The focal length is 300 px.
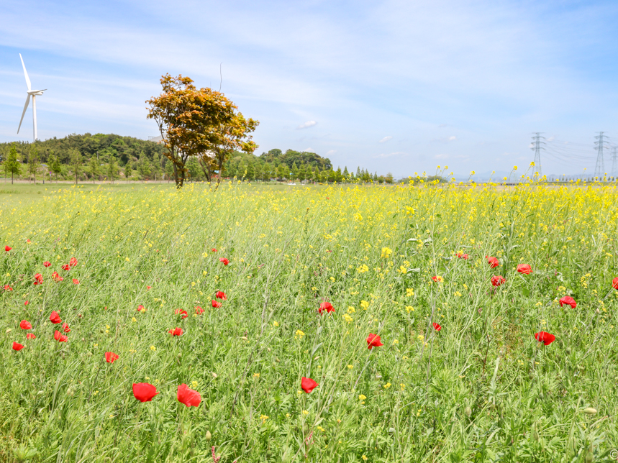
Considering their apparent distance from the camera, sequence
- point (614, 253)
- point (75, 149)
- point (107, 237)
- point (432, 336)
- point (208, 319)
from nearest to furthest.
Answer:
1. point (432, 336)
2. point (208, 319)
3. point (614, 253)
4. point (107, 237)
5. point (75, 149)

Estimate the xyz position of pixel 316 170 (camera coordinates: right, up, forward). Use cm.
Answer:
(217, 1597, 7740)

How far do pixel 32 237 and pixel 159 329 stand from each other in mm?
3533

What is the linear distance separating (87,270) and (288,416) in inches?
110

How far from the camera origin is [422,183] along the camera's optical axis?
585 centimetres

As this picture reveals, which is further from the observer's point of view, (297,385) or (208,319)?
(208,319)

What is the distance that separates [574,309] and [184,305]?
3164 mm

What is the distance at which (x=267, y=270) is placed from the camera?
2.42 meters

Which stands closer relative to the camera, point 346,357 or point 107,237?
point 346,357

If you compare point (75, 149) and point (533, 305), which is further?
point (75, 149)

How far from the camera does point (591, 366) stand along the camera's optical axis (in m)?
1.79

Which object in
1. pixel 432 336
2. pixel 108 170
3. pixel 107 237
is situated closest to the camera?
pixel 432 336

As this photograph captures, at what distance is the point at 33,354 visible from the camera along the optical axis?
1813mm

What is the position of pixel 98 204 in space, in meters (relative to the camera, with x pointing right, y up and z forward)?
(-4.76, 0.61, 6.90)

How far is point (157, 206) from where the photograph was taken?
6.26 m

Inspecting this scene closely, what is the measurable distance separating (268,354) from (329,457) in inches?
30.1

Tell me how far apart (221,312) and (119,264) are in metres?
2.02

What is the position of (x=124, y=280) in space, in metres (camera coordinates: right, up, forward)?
(-1.74, -0.46, 2.88)

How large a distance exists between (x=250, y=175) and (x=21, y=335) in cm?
6530

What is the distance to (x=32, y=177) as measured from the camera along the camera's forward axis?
4519cm

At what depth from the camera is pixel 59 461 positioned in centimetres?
119

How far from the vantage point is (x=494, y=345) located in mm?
2119

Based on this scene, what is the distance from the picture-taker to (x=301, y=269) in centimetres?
291
